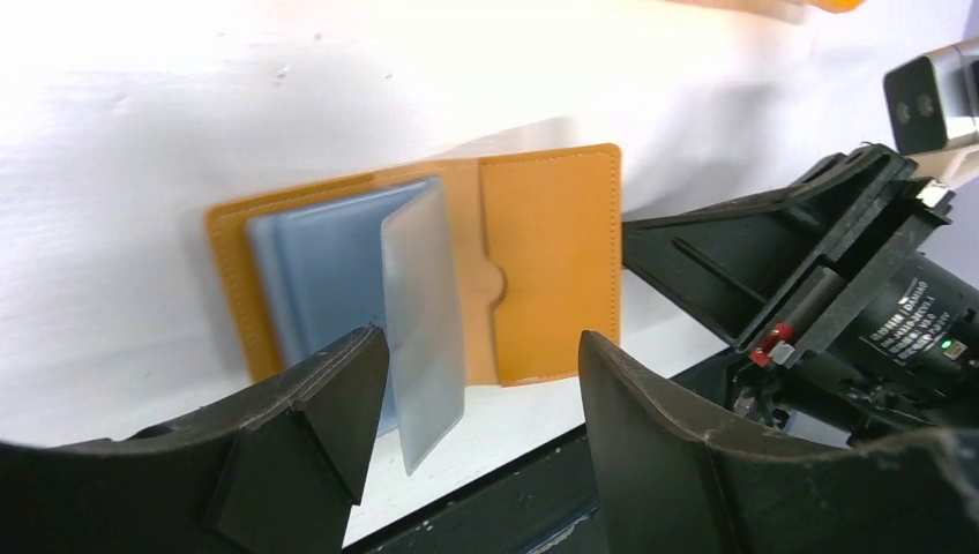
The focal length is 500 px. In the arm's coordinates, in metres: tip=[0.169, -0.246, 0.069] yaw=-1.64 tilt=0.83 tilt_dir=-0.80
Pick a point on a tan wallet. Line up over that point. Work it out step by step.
Tan wallet: pixel (535, 222)
Where the gripper would land: (392, 285)
Offset right in the image ≈ 0.051 m
Offset up in the image ≈ 0.024 m
Image right, in the arm's axes = (cos(yaw), sin(yaw)) = (cos(-1.64), sin(-1.64)) = (-0.069, -0.998)
Image up, in the arm's axes = (-sin(yaw), cos(yaw)) = (0.998, -0.069)
Move = offset right × image right + offset up × image up = 0.051 × (-0.069, -0.998) + 0.024 × (0.998, -0.069) = (0.020, -0.053) m
Target = tip + move = (0.169, -0.246) + (0.020, -0.053) = (0.189, -0.299) m
Length of the move = √(0.020² + (-0.053)²) = 0.057 m
Lined up to begin with (within 0.02 m)? 0.057 ≥ 0.02, so no
